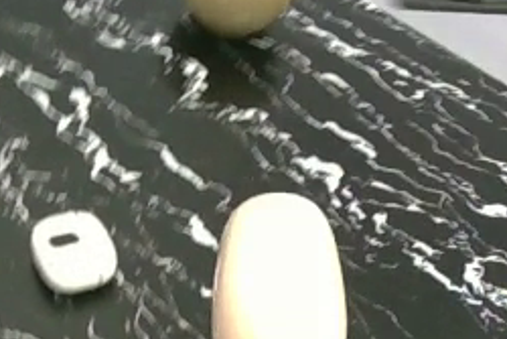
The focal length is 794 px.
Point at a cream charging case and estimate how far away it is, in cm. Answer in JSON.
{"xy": [280, 338], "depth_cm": 12.5}
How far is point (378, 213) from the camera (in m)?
0.591
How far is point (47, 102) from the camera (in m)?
0.594
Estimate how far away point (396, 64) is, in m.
0.747
